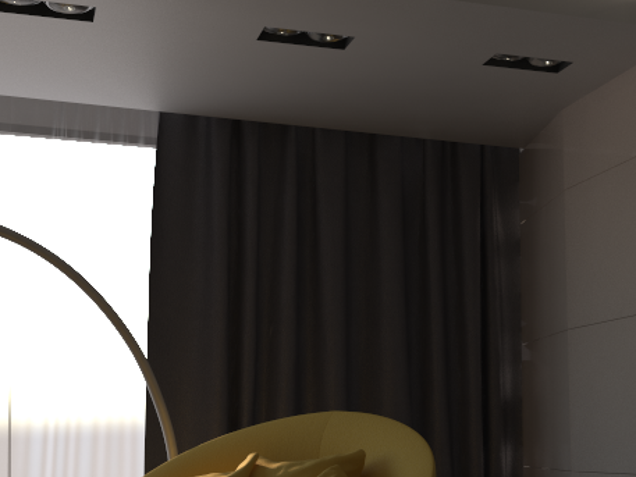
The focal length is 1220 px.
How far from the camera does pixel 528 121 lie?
20.8 feet

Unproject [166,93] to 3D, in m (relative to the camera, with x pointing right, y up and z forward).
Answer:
(-0.67, 0.66, 6.03)

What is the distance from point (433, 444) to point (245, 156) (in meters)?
1.83

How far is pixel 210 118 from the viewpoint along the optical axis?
6.55m

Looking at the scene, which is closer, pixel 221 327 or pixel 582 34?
pixel 582 34

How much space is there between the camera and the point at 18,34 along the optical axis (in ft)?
17.2

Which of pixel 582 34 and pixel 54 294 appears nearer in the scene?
pixel 582 34

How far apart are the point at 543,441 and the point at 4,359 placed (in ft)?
8.87

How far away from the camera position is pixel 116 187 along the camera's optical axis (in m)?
6.77

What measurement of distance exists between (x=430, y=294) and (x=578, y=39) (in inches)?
84.7

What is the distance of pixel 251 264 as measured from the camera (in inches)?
255

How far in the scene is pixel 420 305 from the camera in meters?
6.86

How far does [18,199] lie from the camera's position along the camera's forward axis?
6.58m

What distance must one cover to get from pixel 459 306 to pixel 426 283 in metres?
0.24

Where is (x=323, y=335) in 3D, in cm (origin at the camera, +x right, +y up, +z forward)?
(3, -51, 658)

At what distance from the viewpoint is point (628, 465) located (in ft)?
17.1

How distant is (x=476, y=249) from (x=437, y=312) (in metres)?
0.42

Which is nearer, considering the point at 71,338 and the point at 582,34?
the point at 582,34

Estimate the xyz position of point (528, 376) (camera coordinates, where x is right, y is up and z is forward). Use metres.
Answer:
(1.15, -0.76, 6.76)

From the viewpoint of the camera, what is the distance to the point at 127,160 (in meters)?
6.78

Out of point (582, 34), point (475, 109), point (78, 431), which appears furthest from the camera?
point (78, 431)

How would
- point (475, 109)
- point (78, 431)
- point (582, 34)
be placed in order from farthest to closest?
point (78, 431), point (475, 109), point (582, 34)

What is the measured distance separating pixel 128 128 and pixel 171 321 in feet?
3.65
